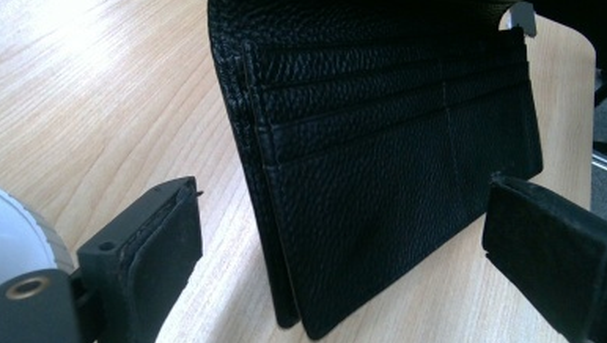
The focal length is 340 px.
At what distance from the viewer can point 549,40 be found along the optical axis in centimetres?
28.5

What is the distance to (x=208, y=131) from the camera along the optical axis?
0.198 meters

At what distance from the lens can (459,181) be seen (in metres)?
0.150

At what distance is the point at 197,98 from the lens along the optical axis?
20.8 cm

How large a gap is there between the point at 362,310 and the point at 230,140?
0.376 feet

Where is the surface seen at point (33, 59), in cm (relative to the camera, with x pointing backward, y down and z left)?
(-20.6, -6.8, 16.3)

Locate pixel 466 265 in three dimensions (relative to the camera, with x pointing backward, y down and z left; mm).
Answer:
(-178, 49, -86)

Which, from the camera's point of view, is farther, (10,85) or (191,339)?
(10,85)

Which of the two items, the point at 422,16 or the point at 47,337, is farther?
the point at 422,16

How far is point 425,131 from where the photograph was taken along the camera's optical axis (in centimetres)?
13.5

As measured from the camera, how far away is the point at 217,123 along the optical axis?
0.201m

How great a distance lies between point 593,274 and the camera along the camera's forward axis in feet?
0.203

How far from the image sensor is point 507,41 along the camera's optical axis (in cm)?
18.6

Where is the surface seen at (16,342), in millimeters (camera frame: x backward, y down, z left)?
(-48, 24, 40)

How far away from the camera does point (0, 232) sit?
144 millimetres

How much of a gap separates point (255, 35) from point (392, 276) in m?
0.091

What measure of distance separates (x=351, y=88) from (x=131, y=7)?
8.14 inches

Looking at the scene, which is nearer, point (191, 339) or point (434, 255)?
point (191, 339)

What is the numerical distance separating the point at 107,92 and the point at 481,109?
0.206 meters

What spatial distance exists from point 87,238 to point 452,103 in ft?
0.577

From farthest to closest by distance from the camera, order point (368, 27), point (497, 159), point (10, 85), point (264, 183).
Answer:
point (10, 85) → point (497, 159) → point (368, 27) → point (264, 183)

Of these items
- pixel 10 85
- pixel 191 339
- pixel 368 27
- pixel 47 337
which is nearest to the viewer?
pixel 47 337

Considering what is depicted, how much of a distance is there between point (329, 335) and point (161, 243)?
0.107 m
